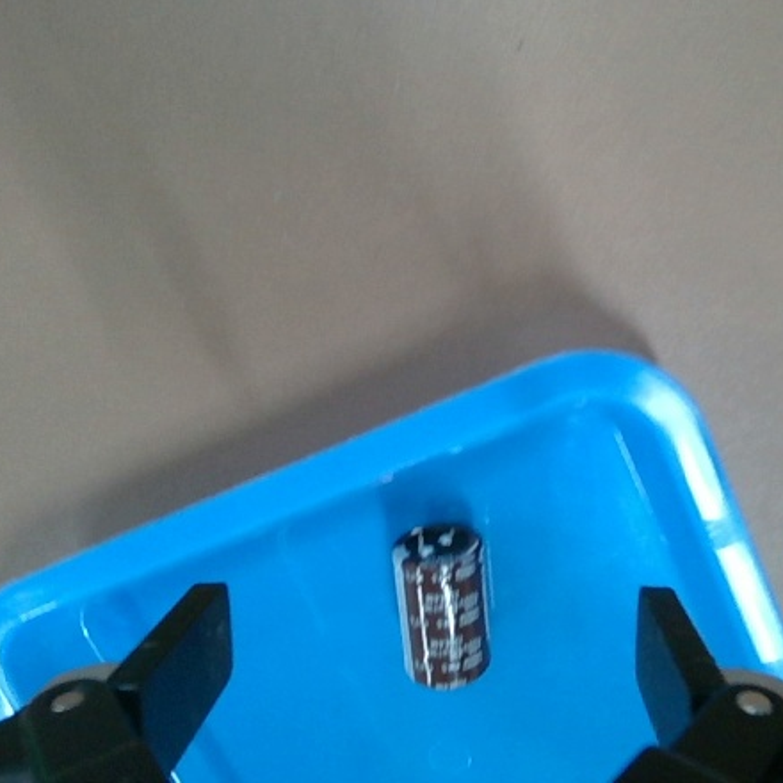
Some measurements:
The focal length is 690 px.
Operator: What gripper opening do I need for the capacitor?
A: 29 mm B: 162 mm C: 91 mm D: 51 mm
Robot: A: 29 mm
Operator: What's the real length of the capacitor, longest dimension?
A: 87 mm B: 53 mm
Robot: B: 53 mm
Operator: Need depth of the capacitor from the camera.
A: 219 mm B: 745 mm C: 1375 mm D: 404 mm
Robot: A: 219 mm
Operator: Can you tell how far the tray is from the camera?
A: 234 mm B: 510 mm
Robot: A: 234 mm
